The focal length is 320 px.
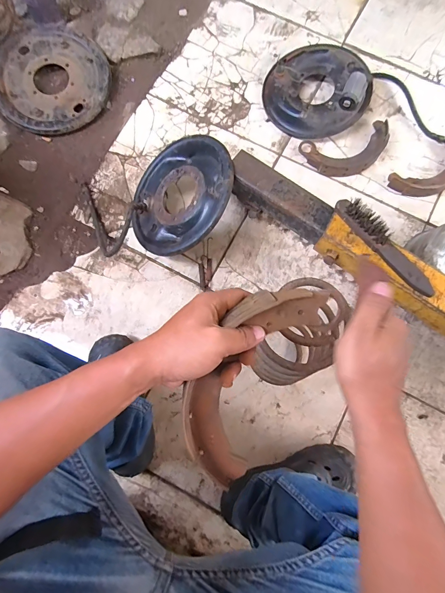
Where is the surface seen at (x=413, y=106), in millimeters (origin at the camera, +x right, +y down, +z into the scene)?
(507, -504, 842)

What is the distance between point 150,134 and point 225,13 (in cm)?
43.1

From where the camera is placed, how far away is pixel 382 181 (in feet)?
2.635

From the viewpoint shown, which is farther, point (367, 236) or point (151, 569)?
point (367, 236)

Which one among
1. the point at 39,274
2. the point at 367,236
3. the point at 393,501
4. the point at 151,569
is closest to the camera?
the point at 393,501

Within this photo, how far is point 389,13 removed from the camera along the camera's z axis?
894 mm

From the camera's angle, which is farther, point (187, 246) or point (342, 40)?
point (342, 40)

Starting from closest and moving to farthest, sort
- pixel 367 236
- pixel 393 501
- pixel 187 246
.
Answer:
pixel 393 501, pixel 367 236, pixel 187 246

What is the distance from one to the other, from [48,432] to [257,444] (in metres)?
0.534

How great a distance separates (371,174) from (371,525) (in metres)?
0.784

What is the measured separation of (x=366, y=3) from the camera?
0.899m

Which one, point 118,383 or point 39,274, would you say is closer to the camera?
point 118,383

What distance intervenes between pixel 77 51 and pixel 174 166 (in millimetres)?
439

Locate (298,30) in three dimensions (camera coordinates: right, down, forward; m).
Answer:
(0.212, -0.745, 0.889)

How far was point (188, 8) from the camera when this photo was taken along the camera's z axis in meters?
0.895

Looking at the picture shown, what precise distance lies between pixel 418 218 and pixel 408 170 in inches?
5.26

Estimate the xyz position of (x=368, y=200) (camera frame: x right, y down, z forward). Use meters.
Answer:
(0.366, -0.240, 0.795)

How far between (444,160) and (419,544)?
35.05 inches

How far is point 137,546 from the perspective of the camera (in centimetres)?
33.9

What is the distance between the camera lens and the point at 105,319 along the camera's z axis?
29.34 inches

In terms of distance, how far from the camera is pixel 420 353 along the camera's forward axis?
28.45 inches

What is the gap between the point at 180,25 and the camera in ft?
2.916

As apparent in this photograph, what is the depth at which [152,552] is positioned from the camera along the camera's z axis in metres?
0.346
